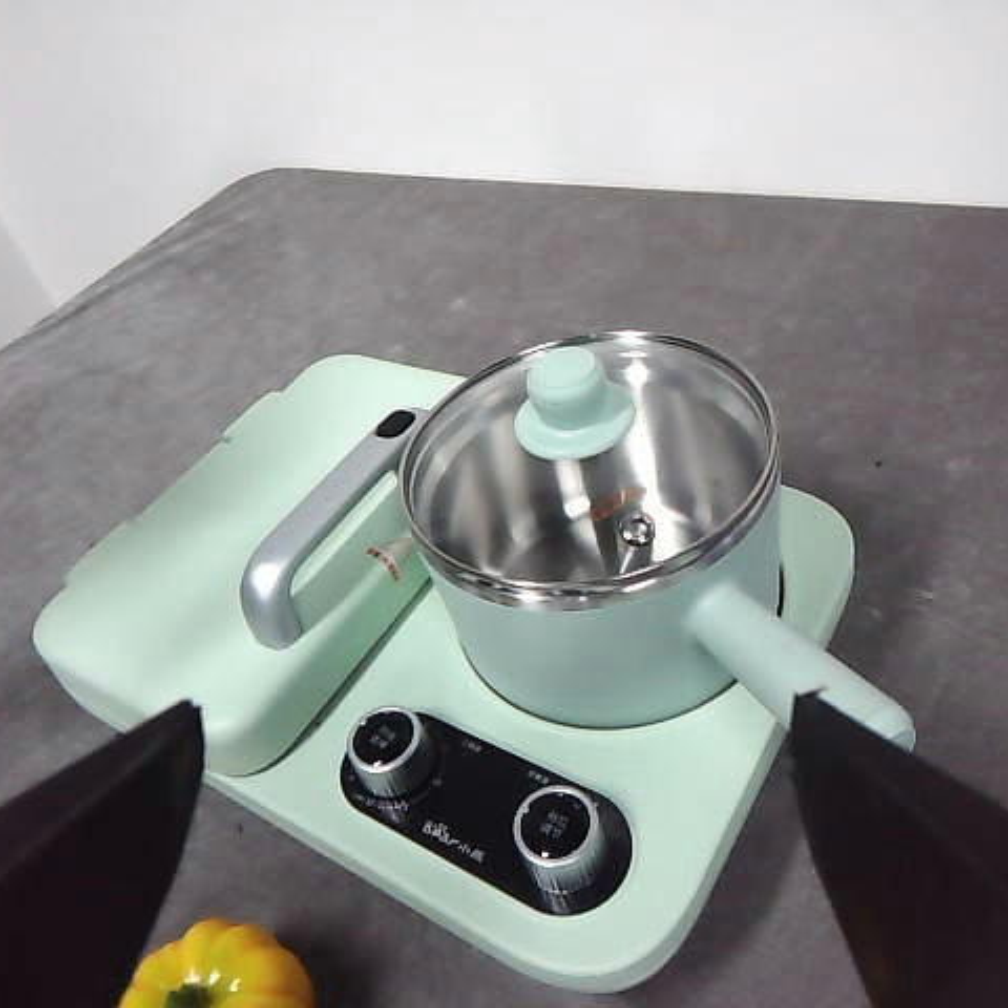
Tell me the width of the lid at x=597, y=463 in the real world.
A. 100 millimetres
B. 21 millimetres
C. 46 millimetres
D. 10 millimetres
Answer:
A
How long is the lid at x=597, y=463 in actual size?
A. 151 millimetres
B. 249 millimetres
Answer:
A
